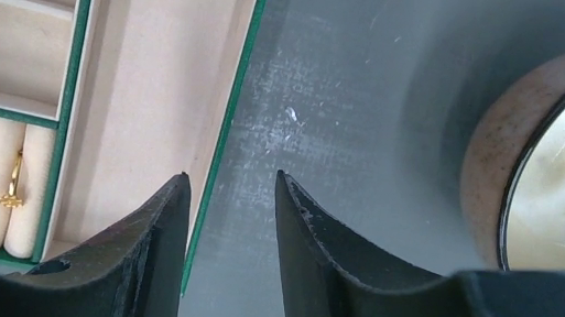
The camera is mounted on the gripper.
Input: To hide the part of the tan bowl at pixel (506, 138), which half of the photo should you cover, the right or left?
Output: right
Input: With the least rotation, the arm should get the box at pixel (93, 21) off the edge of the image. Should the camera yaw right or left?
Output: right
